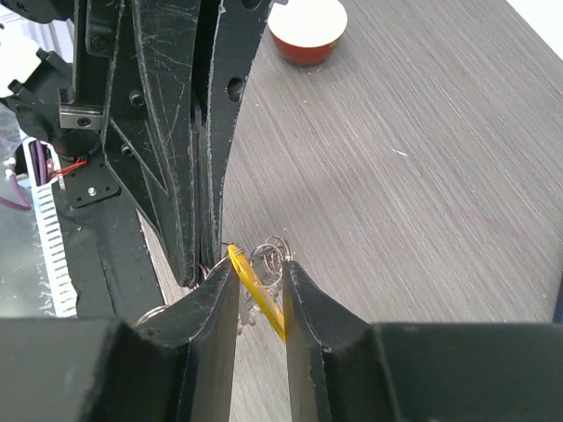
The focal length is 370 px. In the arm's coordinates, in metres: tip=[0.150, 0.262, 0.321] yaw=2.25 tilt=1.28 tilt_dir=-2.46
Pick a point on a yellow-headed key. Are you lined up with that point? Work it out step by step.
Yellow-headed key: pixel (264, 299)
Going straight down, the gripper lands at: (267, 338)
Offset right in the picture ≈ 0.002 m
Offset up in the picture ≈ -0.013 m (as if seen from straight overhead; perspective puts the point's pixel above the landing spot)
Picture right, in the arm's axes = (cos(yaw), sin(yaw)) = (cos(2.25), sin(2.25)) = (-0.628, 0.778)
Picture up, in the arm's axes = (-sin(yaw), cos(yaw)) = (-0.778, -0.628)
Move = offset right * picture right + offset up * picture up = 0.002 * (-0.628, 0.778) + (-0.013) * (-0.778, -0.628) = (0.009, 0.010) m
Target = tip + move = (0.150, 0.262) + (0.009, 0.010) = (0.159, 0.272) m
Length of the move = sqrt(0.009^2 + 0.010^2) = 0.013 m
Lined up (within 0.02 m)? 0.013 < 0.02, so yes
